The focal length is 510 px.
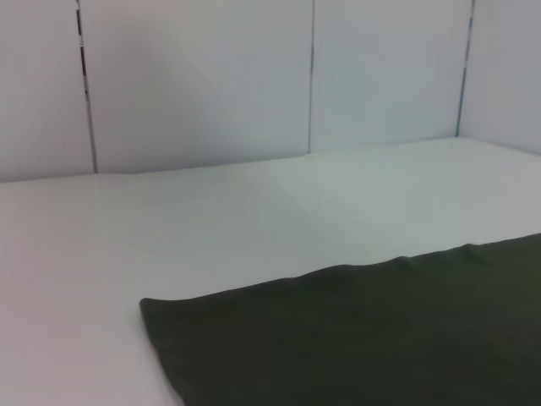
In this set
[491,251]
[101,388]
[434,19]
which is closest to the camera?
[101,388]

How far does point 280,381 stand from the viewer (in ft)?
1.17

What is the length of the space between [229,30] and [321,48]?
0.18 meters

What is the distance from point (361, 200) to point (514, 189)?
0.25 m

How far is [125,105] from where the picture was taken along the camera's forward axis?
808 mm

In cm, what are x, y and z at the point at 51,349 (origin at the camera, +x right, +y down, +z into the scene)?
(-16.1, 10.8, 39.1)

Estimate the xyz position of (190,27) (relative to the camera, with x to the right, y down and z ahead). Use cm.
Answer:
(-11.6, -28.0, 81.0)

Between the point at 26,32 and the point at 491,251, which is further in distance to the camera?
the point at 26,32

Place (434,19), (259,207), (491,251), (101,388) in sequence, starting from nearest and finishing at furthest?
(101,388) < (491,251) < (259,207) < (434,19)

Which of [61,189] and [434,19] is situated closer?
[61,189]

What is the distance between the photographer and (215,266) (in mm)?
526

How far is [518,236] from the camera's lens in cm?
61.1

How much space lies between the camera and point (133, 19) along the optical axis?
0.77 m

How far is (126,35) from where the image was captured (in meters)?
0.78

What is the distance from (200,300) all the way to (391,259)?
211 millimetres

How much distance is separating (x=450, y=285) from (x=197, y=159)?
51.3 centimetres

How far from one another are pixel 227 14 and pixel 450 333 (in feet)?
2.02

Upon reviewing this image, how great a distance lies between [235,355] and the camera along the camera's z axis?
38.5 cm

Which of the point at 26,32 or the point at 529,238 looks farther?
the point at 26,32

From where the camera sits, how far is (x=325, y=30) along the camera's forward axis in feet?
2.98

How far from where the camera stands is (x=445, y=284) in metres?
0.49

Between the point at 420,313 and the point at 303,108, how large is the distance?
566 mm

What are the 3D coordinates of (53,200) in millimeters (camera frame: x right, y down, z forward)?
(-290, -8, 713)
